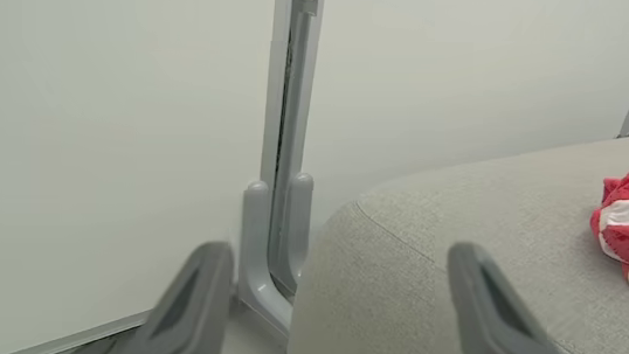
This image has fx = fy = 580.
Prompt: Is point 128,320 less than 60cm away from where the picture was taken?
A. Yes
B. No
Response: B. No

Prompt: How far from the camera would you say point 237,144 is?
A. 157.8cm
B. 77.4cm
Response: B. 77.4cm

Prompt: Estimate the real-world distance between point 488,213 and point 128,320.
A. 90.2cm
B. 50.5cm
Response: B. 50.5cm

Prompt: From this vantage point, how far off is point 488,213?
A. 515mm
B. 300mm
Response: A. 515mm

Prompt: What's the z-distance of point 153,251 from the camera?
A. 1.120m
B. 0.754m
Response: B. 0.754m

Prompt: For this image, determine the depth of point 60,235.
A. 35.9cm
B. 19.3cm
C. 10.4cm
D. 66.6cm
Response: D. 66.6cm

